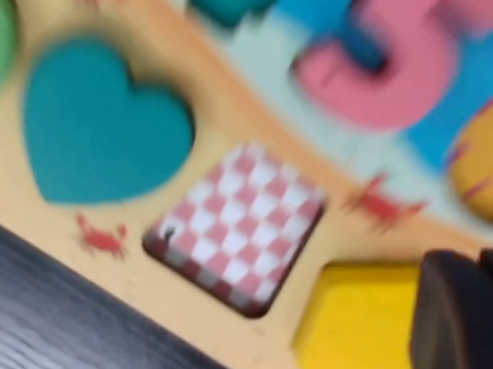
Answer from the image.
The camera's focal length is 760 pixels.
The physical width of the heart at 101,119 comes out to 3.6 centimetres.
